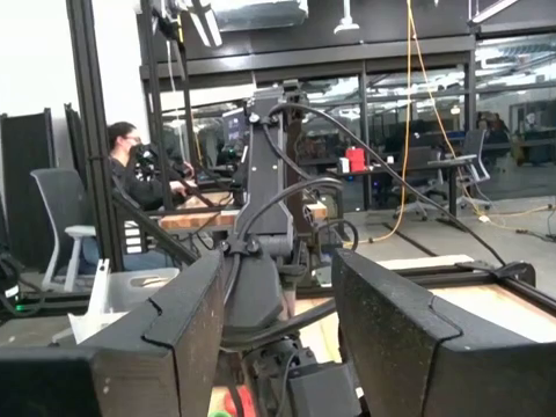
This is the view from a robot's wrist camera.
| camera depth of point (x=514, y=371) | 4.5 centimetres. |
| point (x=548, y=336) camera distance | 53.8 centimetres. |
| nearest to cam (point (x=495, y=35)|point (x=57, y=115)) | Point (x=57, y=115). |
| range delta point (x=139, y=102) minus point (x=422, y=293) | 384.3 centimetres. |
| point (x=422, y=293) ↔ point (x=548, y=336) distance | 59.3 centimetres. |
